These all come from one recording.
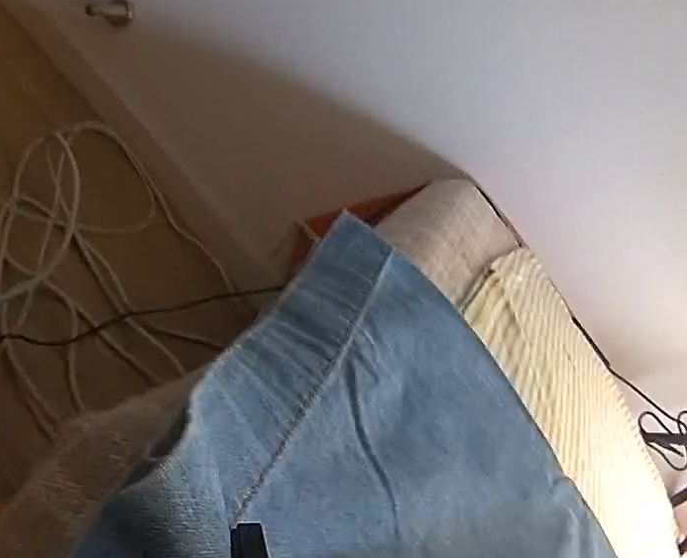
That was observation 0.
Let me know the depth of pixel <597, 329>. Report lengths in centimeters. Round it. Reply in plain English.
From where the picture was taken, pixel <597, 329> is about 72 centimetres away.

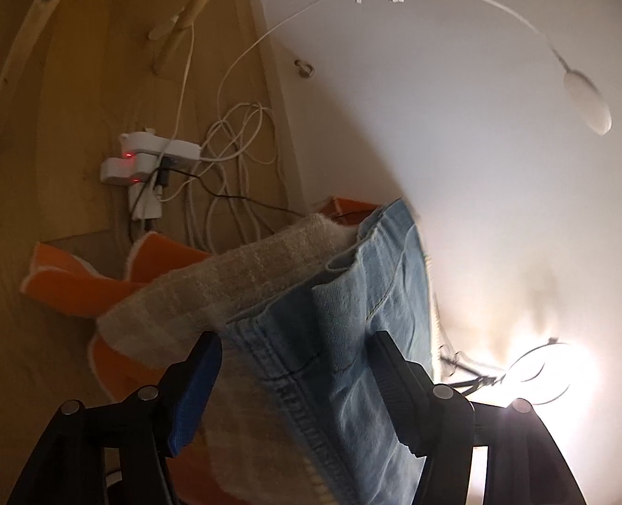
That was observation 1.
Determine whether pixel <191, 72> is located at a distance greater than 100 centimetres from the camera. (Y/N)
N.

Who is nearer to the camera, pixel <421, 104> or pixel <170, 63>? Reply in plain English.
In the comparison between pixel <421, 104> and pixel <170, 63>, the closer to the camera is pixel <170, 63>.

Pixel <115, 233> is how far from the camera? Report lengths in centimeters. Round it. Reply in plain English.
The depth of pixel <115, 233> is 38 centimetres.

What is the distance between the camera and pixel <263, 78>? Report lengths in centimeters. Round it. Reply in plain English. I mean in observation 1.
Pixel <263, 78> sits 81 centimetres from the camera.

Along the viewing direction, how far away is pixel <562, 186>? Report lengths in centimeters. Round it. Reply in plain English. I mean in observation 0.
The depth at pixel <562, 186> is 69 centimetres.

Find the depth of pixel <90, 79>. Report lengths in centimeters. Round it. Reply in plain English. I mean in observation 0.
The depth of pixel <90, 79> is 83 centimetres.

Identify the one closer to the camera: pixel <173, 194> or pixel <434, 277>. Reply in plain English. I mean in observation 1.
When pixel <173, 194> and pixel <434, 277> are compared by distance to the camera, the closer is pixel <173, 194>.

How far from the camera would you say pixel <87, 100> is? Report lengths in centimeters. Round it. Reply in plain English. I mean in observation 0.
Measured from the camera, pixel <87, 100> is 84 centimetres away.

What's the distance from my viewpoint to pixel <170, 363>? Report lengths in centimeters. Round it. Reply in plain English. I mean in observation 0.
The distance between the camera and pixel <170, 363> comes out to 67 centimetres.

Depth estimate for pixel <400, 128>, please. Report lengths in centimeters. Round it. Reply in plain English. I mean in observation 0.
Looking through the camera, pixel <400, 128> is about 73 centimetres away.

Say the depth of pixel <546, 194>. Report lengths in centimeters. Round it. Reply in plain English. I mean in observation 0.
The camera is separated from pixel <546, 194> by 69 centimetres.

